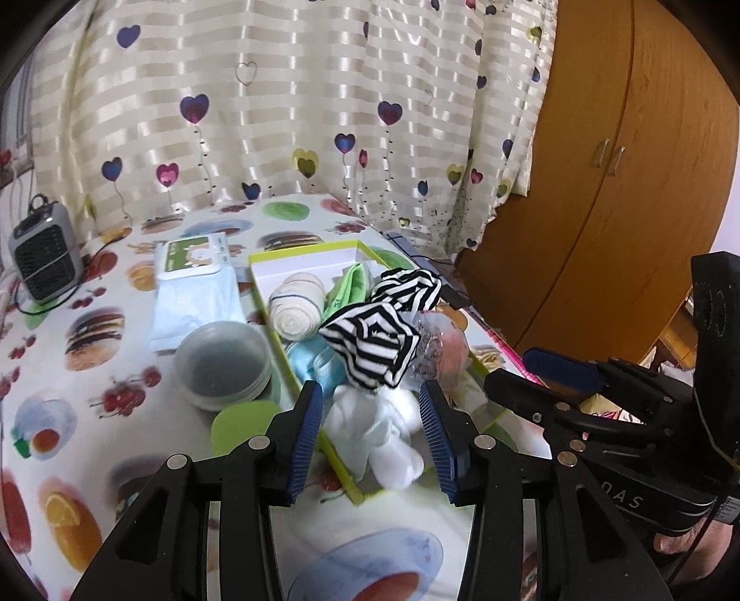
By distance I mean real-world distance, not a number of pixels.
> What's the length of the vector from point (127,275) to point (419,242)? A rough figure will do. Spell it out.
Eighty centimetres
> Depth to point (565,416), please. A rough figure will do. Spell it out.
Nine centimetres
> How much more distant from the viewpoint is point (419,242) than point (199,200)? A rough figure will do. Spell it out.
Forty centimetres
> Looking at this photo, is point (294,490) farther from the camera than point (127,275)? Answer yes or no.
No
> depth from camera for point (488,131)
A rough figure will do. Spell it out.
Sixty-seven centimetres
